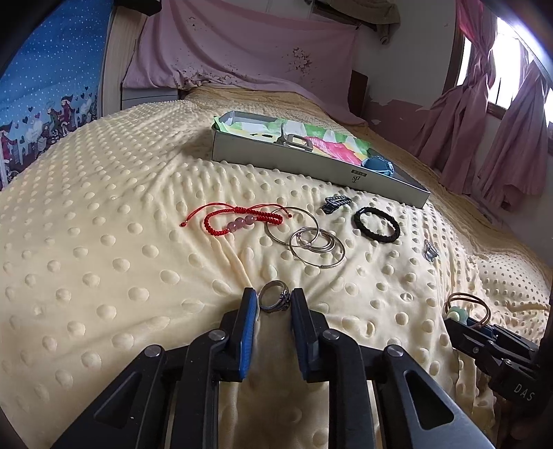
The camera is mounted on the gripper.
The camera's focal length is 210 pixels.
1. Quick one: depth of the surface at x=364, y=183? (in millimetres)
260
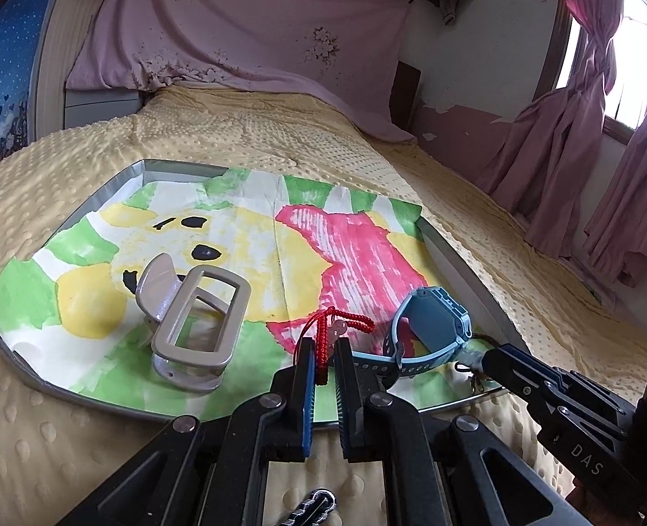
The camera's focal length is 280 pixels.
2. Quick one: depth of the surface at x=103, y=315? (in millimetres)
124
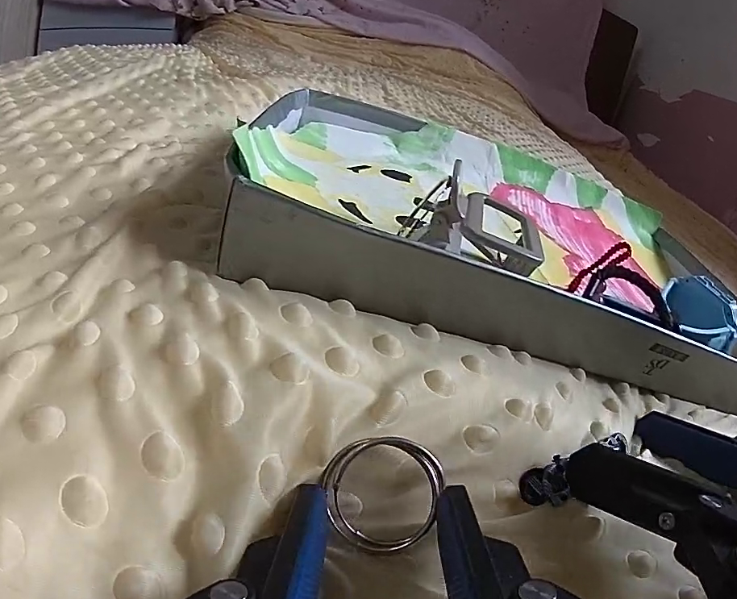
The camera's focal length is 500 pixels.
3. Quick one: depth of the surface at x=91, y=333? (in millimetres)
122
